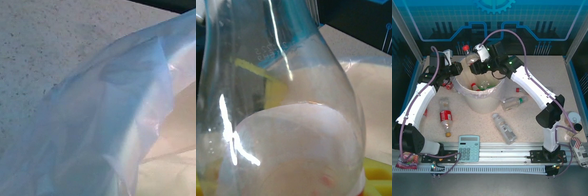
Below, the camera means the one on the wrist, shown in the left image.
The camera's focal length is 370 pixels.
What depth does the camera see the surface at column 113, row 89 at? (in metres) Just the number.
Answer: 0.099
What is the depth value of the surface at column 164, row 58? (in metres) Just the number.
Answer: 0.108
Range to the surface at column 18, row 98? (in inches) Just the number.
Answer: 16.4
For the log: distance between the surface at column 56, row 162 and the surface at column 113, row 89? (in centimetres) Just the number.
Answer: 2.4
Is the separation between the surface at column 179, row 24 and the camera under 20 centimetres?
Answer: Yes
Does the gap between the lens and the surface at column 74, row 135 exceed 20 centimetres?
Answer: No
